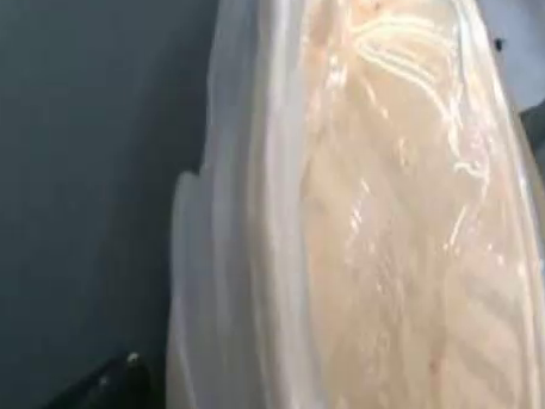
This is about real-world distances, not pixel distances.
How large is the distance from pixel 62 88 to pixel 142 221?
0.026 meters

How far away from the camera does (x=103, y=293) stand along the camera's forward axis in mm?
122

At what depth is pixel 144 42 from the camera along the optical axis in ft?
0.504

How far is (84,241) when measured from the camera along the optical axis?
0.122 m

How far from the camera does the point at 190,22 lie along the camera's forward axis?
0.173m

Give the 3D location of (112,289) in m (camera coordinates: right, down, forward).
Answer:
(-0.033, 0.014, 0.125)

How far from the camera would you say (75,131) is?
5.05 inches

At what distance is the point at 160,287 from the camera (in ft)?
0.448

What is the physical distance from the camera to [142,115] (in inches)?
5.75

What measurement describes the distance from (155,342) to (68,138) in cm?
3.7

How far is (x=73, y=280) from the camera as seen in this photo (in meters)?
0.117

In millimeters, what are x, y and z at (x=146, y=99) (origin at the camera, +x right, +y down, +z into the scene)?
(-30, -19, 149)

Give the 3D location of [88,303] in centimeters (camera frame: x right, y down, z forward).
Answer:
(-3.6, 1.5, 11.9)

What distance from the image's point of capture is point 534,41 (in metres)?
2.588
